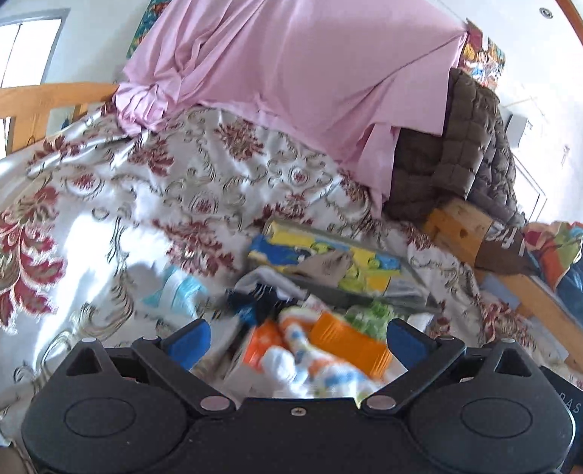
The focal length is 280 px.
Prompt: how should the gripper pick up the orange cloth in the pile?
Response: pinch a loose fold and lift gently

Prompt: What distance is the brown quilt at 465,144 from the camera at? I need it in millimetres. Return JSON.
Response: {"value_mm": 760}

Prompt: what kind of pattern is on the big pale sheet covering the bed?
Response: reddish floral motifs with small swirly marks

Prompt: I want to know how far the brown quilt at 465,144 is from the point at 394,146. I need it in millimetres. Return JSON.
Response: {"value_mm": 255}

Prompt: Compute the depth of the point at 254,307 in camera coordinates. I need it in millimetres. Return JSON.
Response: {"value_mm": 322}

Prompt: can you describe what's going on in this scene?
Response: a two-fingered gripper with blue pads is facing a bed that has a jumble of small colourful fabric items on it. behind the pile is a grey-rimmed container, and a big pink cloth is draped at the back next to a dark brown padded one.

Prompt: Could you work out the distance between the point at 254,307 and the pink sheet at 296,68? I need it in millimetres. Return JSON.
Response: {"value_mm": 1032}

